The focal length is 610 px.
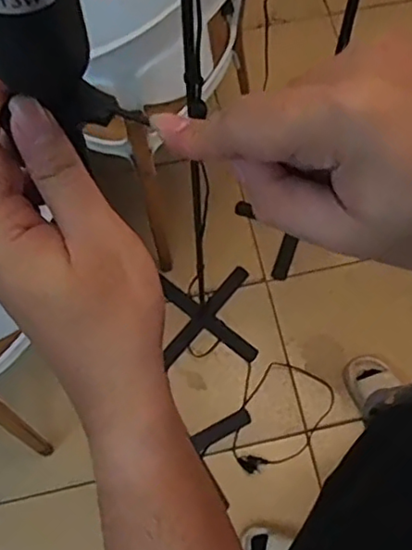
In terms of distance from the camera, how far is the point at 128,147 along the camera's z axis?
1.291 meters

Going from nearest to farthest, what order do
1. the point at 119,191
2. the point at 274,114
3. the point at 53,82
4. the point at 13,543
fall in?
the point at 274,114, the point at 53,82, the point at 119,191, the point at 13,543

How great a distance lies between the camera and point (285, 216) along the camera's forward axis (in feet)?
0.765

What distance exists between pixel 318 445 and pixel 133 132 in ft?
2.915

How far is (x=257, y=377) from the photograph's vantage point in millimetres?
1594

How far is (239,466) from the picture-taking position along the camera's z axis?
1.504 metres

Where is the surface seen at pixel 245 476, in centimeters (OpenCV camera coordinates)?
(10.0, 50.7, 149.4)

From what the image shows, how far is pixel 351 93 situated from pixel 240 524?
1.416m

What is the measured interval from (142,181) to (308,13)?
106.6 centimetres

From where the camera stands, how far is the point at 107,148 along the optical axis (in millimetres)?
1287

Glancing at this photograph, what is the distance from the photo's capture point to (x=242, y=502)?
57.52 inches

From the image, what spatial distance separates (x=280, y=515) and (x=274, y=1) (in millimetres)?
1558

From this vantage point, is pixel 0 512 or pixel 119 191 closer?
pixel 119 191

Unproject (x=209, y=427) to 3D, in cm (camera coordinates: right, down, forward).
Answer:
(0.9, 39.2, 154.1)

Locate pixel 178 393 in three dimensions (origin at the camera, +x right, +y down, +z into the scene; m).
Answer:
(-0.072, 0.307, 1.564)

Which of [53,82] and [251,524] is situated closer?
[53,82]

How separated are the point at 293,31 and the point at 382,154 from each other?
6.735ft

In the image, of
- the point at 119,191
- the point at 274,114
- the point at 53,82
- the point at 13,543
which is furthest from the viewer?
the point at 13,543

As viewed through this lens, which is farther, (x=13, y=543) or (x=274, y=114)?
(x=13, y=543)

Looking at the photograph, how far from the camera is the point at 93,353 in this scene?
25.2 cm

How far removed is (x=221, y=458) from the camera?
1.504 m

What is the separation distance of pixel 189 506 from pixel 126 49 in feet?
3.116

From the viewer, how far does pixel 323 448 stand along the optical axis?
154.1 cm
